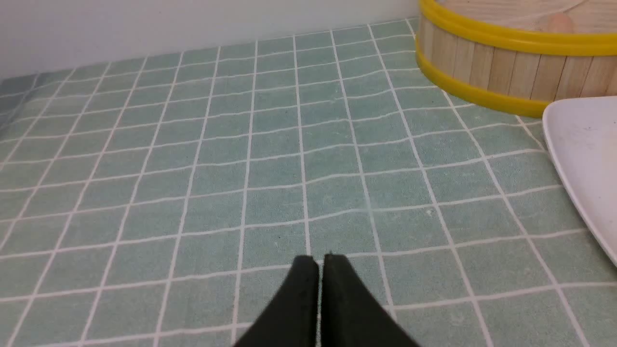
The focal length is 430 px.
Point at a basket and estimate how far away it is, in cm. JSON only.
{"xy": [511, 69], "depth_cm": 37.0}
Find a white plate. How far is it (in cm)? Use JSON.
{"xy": [579, 121], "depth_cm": 34.5}
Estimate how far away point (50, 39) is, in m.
0.549
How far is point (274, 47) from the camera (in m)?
0.548
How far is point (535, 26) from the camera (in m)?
0.437
